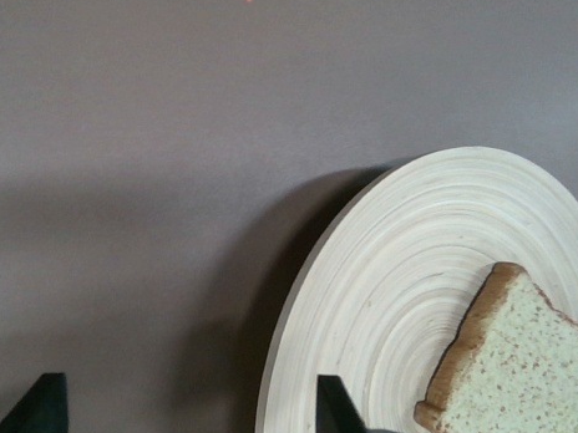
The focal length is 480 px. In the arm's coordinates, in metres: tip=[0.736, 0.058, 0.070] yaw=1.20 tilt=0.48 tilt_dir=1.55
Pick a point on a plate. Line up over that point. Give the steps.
Plate: at (384, 289)
Spot straight below the gripper: (133, 368)
Offset right in the image ≈ 0.139 m
Offset up in the image ≈ 0.032 m
Image right, in the arm's axes = (cos(yaw), sin(yaw)) = (cos(1.20), sin(1.20)) = (0.362, 0.932)
Image up, in the arm's axes = (-sin(yaw), cos(yaw)) = (-0.932, 0.362)
Move = offset right · image right + offset up · image up = 0.139 · (0.362, 0.932) + 0.032 · (-0.932, 0.362) = (0.020, 0.141) m
Target = tip + move = (0.736, 0.058) + (0.020, 0.141) = (0.756, 0.199) m
Distance to move = √(0.020² + 0.141²) = 0.142 m
Lined up already (within 0.02 m)? 0.142 ≥ 0.02, so no
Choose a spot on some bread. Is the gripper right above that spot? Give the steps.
Bread: at (522, 387)
Spot straight below the gripper: (133, 368)
Offset right in the image ≈ 0.237 m
Offset up in the image ≈ -0.033 m
Image right, in the arm's axes = (cos(yaw), sin(yaw)) = (cos(1.20), sin(1.20)) = (0.362, 0.932)
Image up, in the arm's axes = (-sin(yaw), cos(yaw)) = (-0.932, 0.362)
Move = offset right · image right + offset up · image up = 0.237 · (0.362, 0.932) + (-0.033) · (-0.932, 0.362) = (0.117, 0.209) m
Target = tip + move = (0.736, 0.058) + (0.117, 0.209) = (0.853, 0.267) m
Distance to move = √(0.117² + 0.209²) = 0.240 m
Lined up (within 0.02 m)? 0.240 ≥ 0.02, so no
